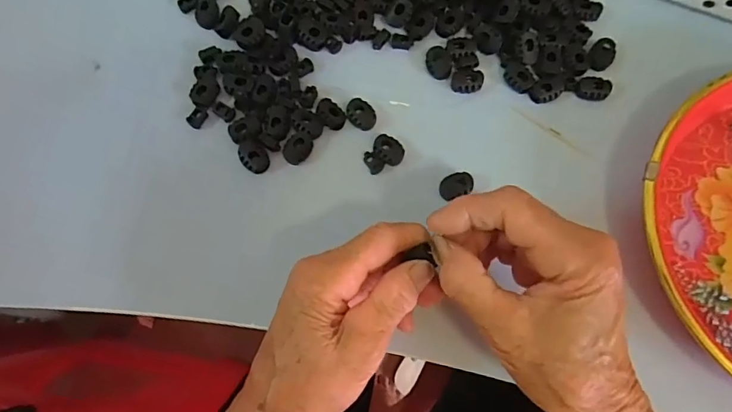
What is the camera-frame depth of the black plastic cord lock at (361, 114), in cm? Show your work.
Edge pixels: (361, 98), (361, 130)
True span across the line of sight ≈ 2.1 cm
Span in the image = 130 - 98 = 32 px
Focal length ≈ 470 px
Distance = focal length × true span / span in the image = 470 × 2.1 / 32 = 30.8 cm
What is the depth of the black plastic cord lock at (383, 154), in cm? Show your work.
Edge pixels: (364, 163), (400, 143)
True span across the line of sight ≈ 2.7 cm
Span in the image = √((400 - 364)² + (163 - 143)²) = 41 px
Distance = focal length × true span / span in the image = 470 × 2.7 / 41 = 31.0 cm
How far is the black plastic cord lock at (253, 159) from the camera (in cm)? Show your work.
Edge pixels: (253, 140), (253, 173)
True span across the line of sight ≈ 2.1 cm
Span in the image = 173 - 140 = 33 px
Distance = focal length × true span / span in the image = 470 × 2.1 / 33 = 29.9 cm
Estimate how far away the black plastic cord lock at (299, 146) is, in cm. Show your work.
Edge pixels: (297, 132), (297, 165)
True span across the line of sight ≈ 2.1 cm
Span in the image = 165 - 132 = 33 px
Distance = focal length × true span / span in the image = 470 × 2.1 / 33 = 29.9 cm
